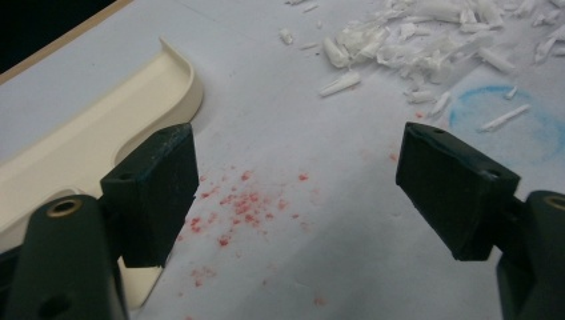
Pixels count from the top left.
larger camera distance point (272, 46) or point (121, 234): Point (272, 46).
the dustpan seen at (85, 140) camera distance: 0.216 m.
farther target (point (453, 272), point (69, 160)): Point (69, 160).
